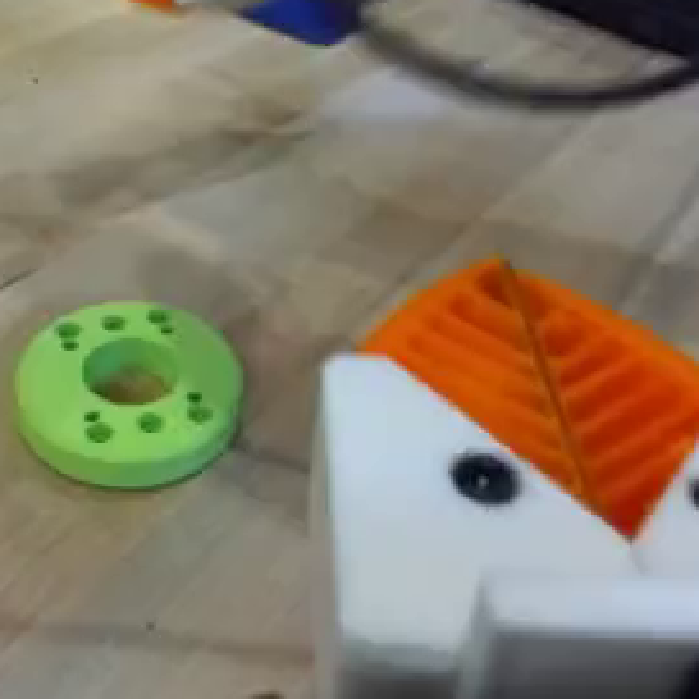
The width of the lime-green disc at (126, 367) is 8.6 cm.
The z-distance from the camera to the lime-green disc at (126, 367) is 38.9 cm.
